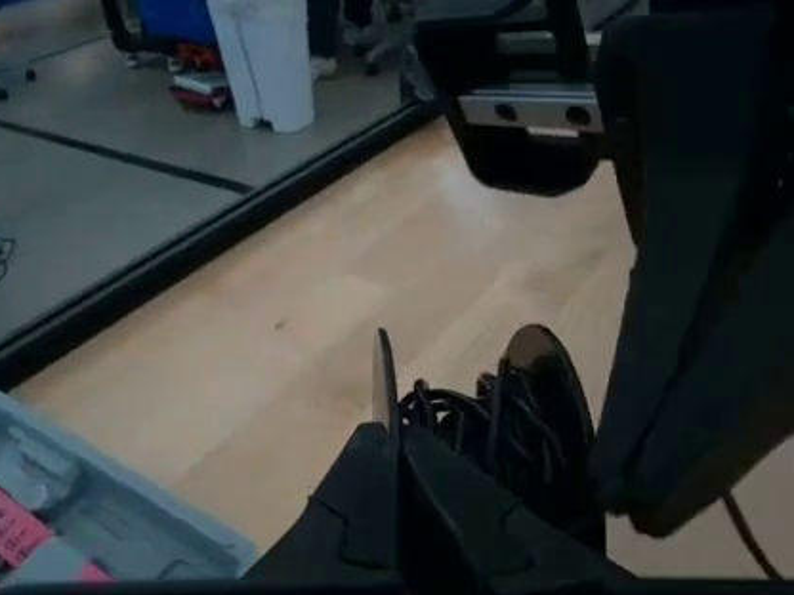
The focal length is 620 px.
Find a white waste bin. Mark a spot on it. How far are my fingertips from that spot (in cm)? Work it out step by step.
Where the fingertips would meet: at (403, 456), depth ≈ 11.0 cm
White waste bin: at (279, 88), depth ≈ 270.2 cm
Ahead = object depth - fingertip depth = 270.2 - 11.0 = 259.2 cm
Right of the fingertips ≈ -30.0 cm
Down from the fingertips ≈ -115.8 cm
Straight-line distance = sqrt(ahead^2 + right^2 + down^2) = sqrt(259.2^2 + (-30.0)^2 + (-115.8)^2) = 285.5 cm
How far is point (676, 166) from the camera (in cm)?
10.2
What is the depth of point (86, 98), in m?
3.599
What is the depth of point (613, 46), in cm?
10.9
